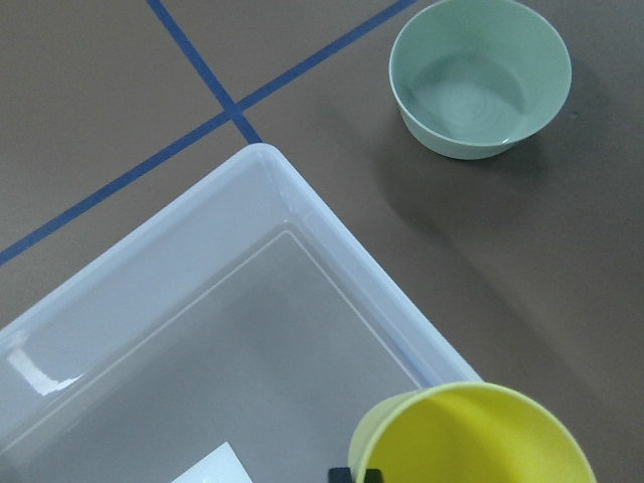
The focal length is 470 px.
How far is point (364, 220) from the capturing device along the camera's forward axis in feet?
1.10

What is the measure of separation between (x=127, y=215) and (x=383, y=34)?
0.25 meters

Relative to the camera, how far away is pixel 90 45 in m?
0.40

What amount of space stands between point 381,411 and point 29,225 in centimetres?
30.8

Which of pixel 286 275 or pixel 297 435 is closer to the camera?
pixel 297 435

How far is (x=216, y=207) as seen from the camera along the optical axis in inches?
10.55

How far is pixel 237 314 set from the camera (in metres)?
0.32

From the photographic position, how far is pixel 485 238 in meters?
0.32

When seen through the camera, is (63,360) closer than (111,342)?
Yes

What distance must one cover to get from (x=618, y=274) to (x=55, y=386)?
38.2cm

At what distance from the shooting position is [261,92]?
14.59 inches

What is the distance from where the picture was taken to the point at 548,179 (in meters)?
0.33

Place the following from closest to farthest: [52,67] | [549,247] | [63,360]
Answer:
[63,360] → [549,247] → [52,67]

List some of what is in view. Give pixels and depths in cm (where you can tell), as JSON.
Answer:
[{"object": "box", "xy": [302, 216]}, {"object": "cup", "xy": [474, 438], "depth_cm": 21.2}, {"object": "bowl", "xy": [480, 74], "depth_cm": 35.8}]

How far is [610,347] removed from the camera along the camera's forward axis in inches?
11.79

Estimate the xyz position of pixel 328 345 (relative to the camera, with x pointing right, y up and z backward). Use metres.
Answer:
(0.004, -0.068, -0.313)

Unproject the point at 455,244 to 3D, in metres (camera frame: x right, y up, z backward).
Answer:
(0.092, 0.000, -0.325)

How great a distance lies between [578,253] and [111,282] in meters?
0.29
